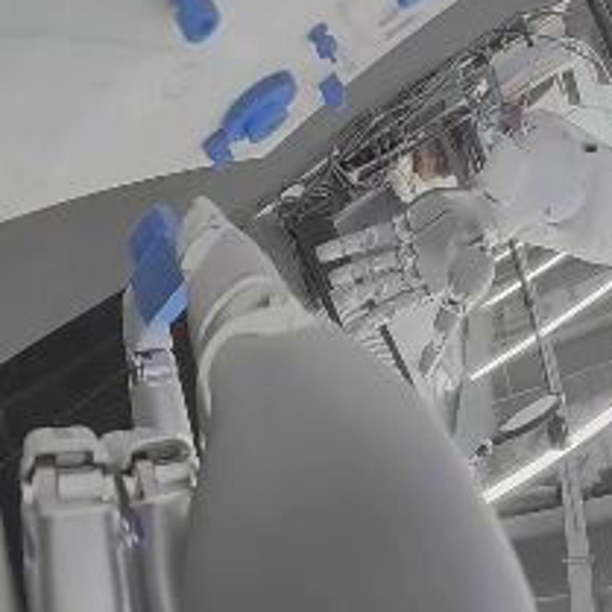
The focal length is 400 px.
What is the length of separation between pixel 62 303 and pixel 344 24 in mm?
388

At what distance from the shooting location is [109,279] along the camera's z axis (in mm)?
493

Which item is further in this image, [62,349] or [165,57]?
[62,349]

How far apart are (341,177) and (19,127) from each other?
0.789 m

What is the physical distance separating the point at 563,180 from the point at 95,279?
0.515m

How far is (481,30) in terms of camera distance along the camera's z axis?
21.14 inches

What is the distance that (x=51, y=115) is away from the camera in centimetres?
13.8

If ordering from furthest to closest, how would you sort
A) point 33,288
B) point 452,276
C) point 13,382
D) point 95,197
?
point 13,382
point 452,276
point 33,288
point 95,197

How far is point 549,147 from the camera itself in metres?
0.331

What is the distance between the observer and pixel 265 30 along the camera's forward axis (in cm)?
20.3

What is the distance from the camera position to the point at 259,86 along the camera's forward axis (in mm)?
263

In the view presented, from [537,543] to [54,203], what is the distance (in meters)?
3.900

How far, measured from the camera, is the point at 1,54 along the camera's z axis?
92 millimetres

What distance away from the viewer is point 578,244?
14.84 inches

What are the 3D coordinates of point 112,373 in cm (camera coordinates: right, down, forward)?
(-46.8, 12.3, 87.2)

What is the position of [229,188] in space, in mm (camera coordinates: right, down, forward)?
(-100, -129, 523)

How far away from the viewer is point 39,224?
0.712 feet

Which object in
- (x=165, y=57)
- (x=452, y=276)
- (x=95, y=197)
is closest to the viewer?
(x=165, y=57)

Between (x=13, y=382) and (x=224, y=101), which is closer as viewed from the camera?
(x=224, y=101)

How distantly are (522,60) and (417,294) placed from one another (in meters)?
0.700

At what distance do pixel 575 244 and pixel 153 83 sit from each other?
0.415 m

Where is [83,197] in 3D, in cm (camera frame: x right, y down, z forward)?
(-14.7, -6.3, 23.6)

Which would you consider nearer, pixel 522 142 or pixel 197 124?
pixel 197 124
